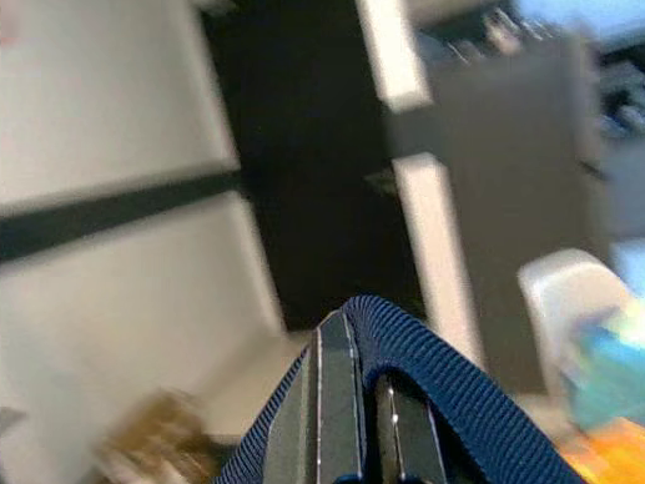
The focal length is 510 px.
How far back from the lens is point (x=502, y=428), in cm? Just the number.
7.9

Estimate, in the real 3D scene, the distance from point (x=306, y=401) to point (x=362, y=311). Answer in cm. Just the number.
2.7

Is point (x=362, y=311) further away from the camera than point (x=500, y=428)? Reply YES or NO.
YES

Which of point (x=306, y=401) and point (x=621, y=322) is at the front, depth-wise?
point (x=306, y=401)

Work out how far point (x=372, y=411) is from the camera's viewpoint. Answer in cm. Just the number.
7.9

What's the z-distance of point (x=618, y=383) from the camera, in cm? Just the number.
96.6

